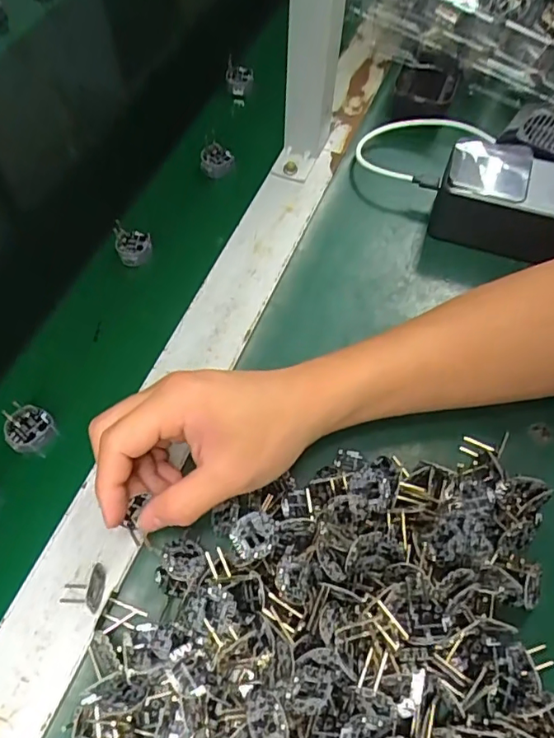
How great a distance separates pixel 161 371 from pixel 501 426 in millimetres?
223

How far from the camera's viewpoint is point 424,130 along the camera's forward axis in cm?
47.7

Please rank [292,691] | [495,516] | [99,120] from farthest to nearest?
[99,120] > [495,516] > [292,691]

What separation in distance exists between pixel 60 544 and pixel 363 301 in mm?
256

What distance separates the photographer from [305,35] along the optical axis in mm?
380

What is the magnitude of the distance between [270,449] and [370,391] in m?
0.064

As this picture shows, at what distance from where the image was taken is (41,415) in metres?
0.354

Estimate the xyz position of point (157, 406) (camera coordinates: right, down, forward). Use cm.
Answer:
(-5.9, 1.8, 27.2)

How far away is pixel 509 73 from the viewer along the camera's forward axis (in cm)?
46.2

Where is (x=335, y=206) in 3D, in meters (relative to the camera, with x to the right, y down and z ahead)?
(0.048, -0.133, 0.450)

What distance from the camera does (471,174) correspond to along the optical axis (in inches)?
15.31

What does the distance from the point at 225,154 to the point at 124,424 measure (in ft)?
0.917

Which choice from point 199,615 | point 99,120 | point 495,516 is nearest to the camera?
point 199,615

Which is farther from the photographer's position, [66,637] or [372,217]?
[372,217]

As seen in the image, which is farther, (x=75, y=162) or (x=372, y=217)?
(x=75, y=162)

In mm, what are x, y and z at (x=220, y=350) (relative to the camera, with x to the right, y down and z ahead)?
(-38, -13, 377)

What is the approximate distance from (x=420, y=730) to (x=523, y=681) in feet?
0.205

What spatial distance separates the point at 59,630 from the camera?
0.966ft

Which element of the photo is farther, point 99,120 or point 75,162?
point 75,162

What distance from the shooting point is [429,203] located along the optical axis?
1.443 ft

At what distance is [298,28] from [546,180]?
0.200m

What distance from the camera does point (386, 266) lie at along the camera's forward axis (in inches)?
16.64

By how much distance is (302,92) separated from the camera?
16.43 inches
